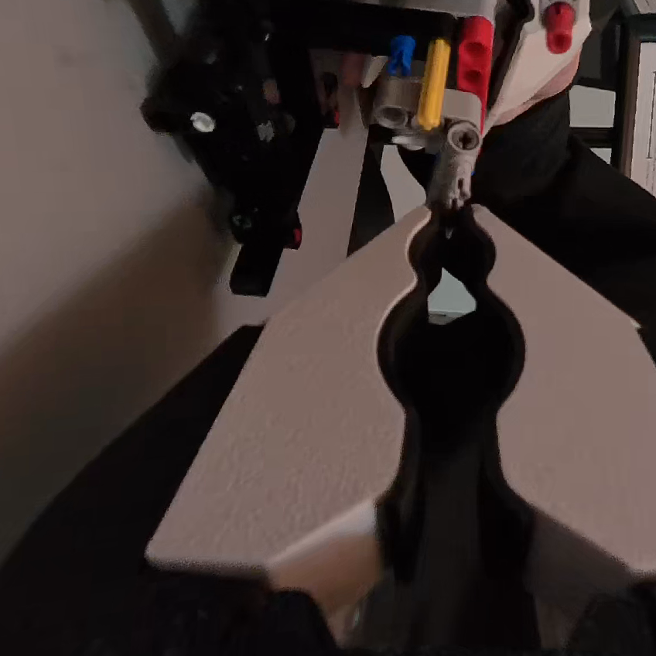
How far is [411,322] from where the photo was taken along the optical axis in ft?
0.334

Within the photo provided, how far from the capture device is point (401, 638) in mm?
287

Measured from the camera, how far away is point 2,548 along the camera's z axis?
12.2cm

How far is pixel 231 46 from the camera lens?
0.431 ft

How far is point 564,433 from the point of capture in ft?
0.248

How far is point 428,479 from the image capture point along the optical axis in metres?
0.332

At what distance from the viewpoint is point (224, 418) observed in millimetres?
87

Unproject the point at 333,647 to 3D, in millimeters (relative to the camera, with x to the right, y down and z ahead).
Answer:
(2, 29, 60)

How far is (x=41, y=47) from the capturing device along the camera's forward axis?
11.6cm

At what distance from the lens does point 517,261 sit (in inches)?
4.24
